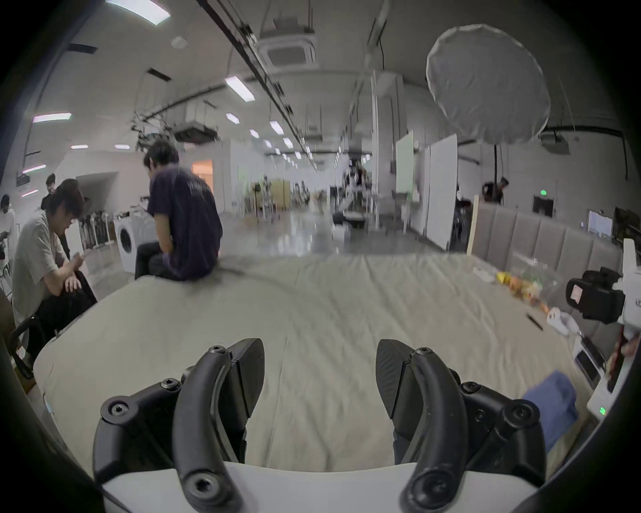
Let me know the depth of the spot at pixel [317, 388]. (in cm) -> 30.4 centimetres
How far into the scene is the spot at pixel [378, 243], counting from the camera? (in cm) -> 304.5 centimetres
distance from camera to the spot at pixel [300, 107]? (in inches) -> 227.3 inches
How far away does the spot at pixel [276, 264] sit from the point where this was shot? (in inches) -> 35.8 inches
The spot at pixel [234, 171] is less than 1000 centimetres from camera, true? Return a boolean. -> True
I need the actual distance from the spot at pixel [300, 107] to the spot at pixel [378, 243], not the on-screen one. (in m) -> 6.353 metres
